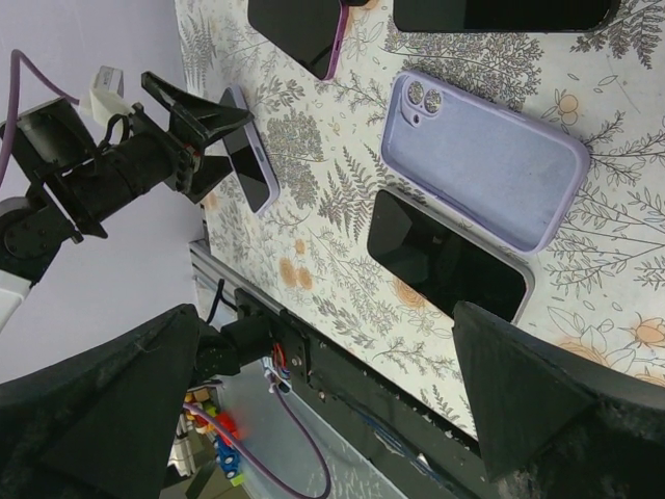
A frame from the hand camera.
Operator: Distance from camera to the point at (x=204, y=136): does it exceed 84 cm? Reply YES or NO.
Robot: NO
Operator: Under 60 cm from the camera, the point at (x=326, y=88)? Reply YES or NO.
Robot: YES
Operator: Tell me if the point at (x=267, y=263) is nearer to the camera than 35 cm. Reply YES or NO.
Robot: NO
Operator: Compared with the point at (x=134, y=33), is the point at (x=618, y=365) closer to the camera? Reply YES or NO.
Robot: YES
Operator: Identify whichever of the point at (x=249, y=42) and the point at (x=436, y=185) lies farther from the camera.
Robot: the point at (x=249, y=42)
